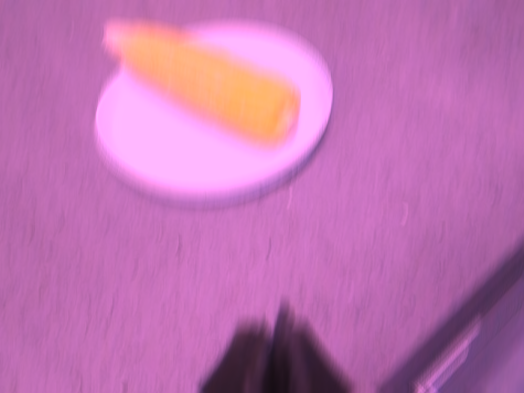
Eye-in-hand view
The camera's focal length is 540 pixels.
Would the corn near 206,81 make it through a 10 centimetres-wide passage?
yes

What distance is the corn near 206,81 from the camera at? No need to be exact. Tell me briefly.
Roughly 39 centimetres.

